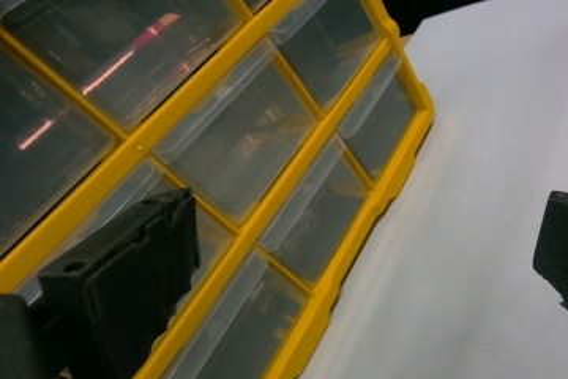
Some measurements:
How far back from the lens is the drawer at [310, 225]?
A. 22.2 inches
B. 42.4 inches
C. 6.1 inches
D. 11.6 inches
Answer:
D
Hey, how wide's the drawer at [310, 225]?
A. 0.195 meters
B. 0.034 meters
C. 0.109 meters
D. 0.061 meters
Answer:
C
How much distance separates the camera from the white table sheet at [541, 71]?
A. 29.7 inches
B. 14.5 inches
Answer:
B
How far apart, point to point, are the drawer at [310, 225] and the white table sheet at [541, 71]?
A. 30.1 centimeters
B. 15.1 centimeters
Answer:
A
